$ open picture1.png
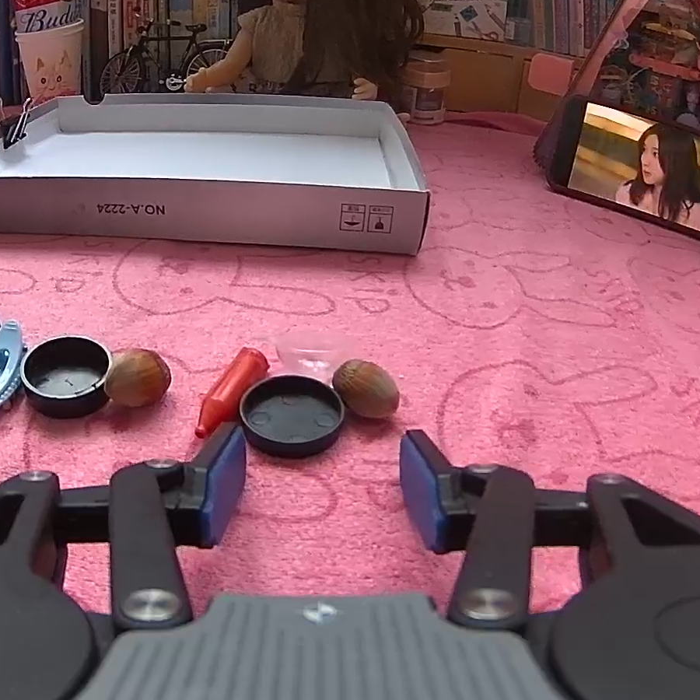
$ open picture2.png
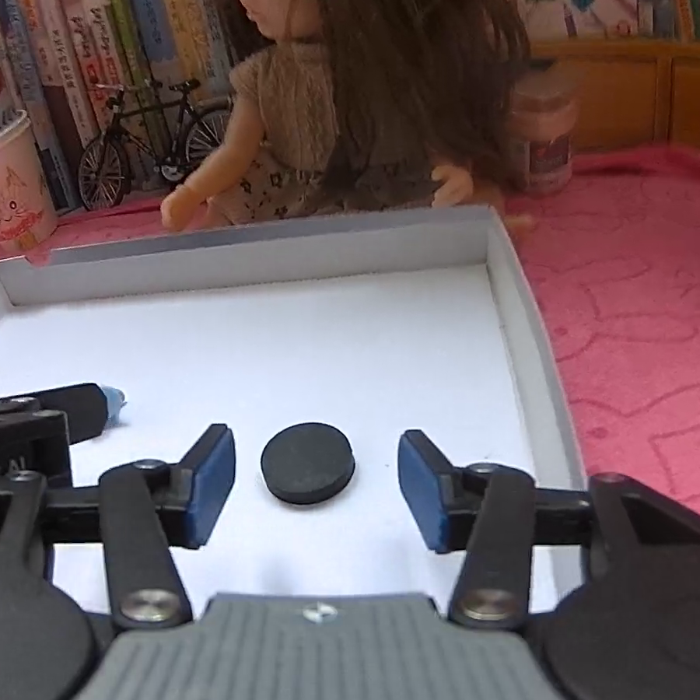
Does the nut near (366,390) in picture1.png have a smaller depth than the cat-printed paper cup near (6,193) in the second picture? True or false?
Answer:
True
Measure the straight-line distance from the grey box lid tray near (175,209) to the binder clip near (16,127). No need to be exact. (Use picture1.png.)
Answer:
9 inches
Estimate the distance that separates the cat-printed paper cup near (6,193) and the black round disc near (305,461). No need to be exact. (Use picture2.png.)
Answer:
13 inches
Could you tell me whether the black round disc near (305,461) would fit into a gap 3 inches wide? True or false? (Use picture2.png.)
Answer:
True
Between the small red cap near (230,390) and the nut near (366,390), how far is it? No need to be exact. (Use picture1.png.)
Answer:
2 inches
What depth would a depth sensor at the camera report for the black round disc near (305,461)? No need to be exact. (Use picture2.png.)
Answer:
8 inches
